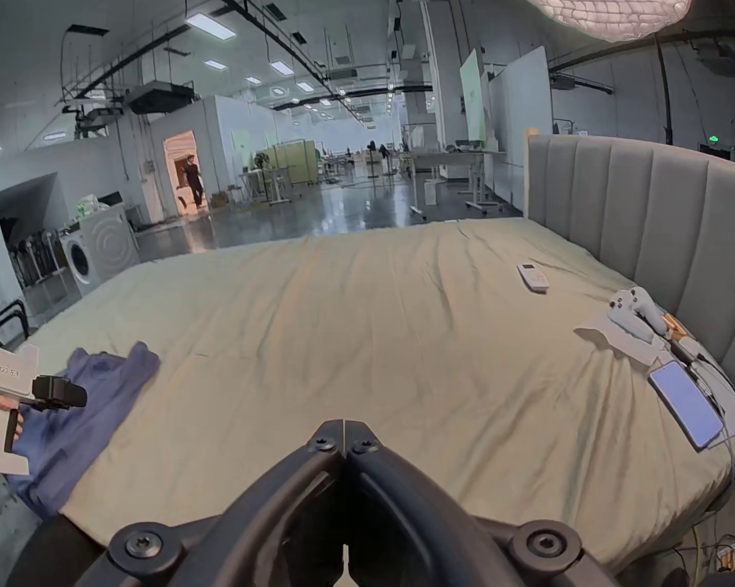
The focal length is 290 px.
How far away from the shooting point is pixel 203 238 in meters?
3.937

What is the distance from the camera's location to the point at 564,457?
255 millimetres

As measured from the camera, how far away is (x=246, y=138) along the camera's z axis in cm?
638.6

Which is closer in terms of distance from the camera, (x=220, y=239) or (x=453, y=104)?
(x=220, y=239)

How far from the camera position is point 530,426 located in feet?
0.999

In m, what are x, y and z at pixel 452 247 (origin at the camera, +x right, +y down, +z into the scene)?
(0.263, -0.141, 0.871)

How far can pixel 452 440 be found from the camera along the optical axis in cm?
31.0

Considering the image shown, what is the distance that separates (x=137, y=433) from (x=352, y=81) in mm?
8413

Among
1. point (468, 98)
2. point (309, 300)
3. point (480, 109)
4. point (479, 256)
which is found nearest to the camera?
point (309, 300)

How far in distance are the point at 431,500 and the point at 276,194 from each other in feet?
20.249

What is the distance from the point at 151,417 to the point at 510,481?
0.505m

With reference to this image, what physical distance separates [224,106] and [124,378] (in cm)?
768.7

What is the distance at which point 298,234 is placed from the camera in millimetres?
3287

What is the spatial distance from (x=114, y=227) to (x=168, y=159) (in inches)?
218.58

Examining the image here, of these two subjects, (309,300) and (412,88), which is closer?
(309,300)

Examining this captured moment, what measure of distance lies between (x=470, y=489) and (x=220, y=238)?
13.864 ft

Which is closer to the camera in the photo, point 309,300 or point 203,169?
point 309,300

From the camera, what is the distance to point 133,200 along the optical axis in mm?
5691

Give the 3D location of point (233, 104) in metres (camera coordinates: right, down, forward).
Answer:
(-3.303, -4.844, 5.895)

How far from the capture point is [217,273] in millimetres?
899

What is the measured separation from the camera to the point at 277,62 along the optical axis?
5.599 m

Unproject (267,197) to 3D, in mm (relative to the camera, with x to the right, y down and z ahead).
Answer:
(-2062, -2037, 5681)

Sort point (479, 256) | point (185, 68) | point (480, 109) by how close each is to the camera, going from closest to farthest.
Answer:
point (479, 256), point (480, 109), point (185, 68)
